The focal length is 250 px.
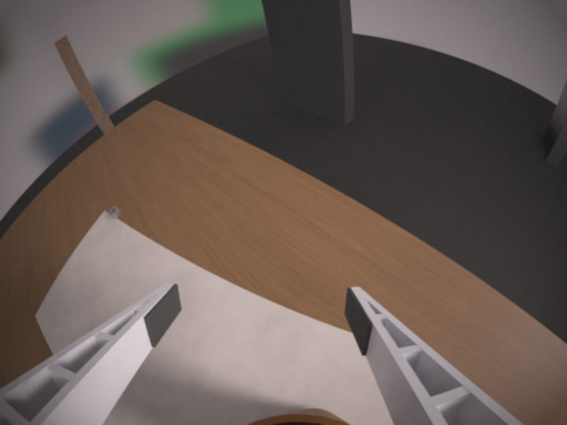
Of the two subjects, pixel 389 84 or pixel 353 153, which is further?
pixel 389 84

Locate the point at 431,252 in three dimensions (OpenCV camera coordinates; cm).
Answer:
(13.5, 3.6, 19.6)

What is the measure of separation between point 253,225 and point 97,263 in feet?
0.705

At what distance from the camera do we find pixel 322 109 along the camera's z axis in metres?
1.800

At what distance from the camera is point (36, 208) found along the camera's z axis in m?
0.378

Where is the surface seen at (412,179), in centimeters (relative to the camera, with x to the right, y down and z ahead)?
(76.5, -19.9, 132.4)

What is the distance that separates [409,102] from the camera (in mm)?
1870

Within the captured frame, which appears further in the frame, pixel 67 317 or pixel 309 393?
pixel 67 317

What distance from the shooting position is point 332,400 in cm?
13.9

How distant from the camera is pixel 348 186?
4.469 feet

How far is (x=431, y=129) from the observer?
159.6 centimetres

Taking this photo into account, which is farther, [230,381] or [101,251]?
[101,251]

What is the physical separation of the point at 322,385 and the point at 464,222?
1.332 metres

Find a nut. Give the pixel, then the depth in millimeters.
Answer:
(114, 212), 288 millimeters

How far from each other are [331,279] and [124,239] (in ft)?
0.820

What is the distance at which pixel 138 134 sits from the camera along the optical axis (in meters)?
0.446

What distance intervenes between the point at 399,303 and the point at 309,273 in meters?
0.081

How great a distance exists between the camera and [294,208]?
253 mm
